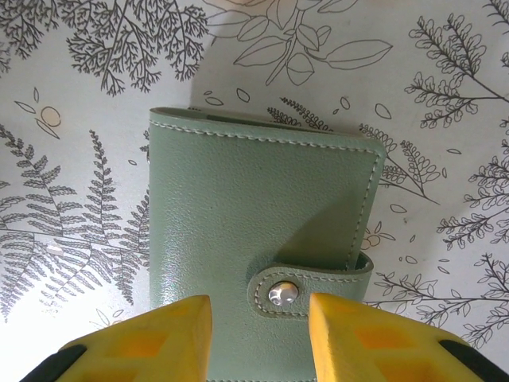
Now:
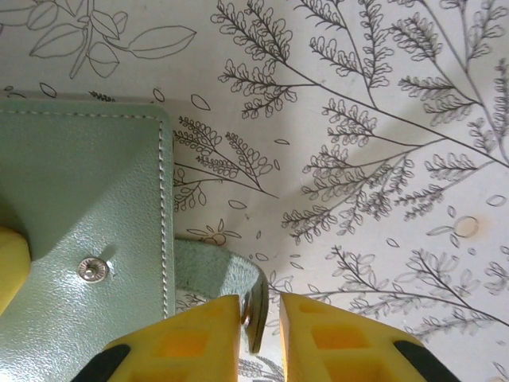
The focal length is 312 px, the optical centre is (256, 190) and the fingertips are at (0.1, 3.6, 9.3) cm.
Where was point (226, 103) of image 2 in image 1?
[407, 112]
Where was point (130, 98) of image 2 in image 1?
[317, 105]
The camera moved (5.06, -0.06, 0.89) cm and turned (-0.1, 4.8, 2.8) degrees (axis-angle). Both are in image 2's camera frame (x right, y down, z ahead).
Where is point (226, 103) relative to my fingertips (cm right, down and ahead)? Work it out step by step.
Match in image 1: (407, 112)
Lens distortion: small
Without the rotation = (407, 112) rotated by (0.1, -4.8, -2.8) degrees = (372, 108)
Shift in x = 372 - 226 = 146 px
Pixels from centre = 372 - 256 = 116 px
Depth = (focal length * move right - pixels from centre * move ahead) / shift = (312 * 5.06 - 116 * 0.89) / 146 = (1578.72 - 103.24) / 146 = 1475.48 / 146 = 10.1 cm
Right of the camera = (x - centre x) * depth / focal length = (226 - 256) * 10.1 / 312 = -1.0 cm
Down from the camera = (y - centre y) * depth / focal length = (103 - 190) * 10.1 / 312 = -2.8 cm
Offset = (right, down, depth) - fingertips = (-1.0, -2.8, 10.1) - (0.1, 3.6, 9.3) = (-1.1, -6.4, 0.8) cm
Between the fingers? no
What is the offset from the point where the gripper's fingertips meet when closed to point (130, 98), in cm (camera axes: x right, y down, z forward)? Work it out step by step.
Match in image 1: (317, 105)
Lens distortion: small
Without the rotation = (317, 105) rotated by (0.1, -4.8, -2.8) degrees = (286, 103)
Shift in x = 286 - 130 = 156 px
Pixels from centre = 286 - 256 = 30 px
Depth = (focal length * move right - pixels from centre * move ahead) / shift = (312 * 5.06 - 30 * 0.89) / 156 = (1578.72 - 26.7) / 156 = 1552.02 / 156 = 9.9 cm
Right of the camera = (x - centre x) * depth / focal length = (130 - 256) * 9.9 / 312 = -4.0 cm
Down from the camera = (y - centre y) * depth / focal length = (98 - 190) * 9.9 / 312 = -2.9 cm
Offset = (right, down, depth) - fingertips = (-4.0, -2.9, 9.9) - (0.1, 3.6, 9.3) = (-4.1, -6.5, 0.6) cm
Between the fingers? no
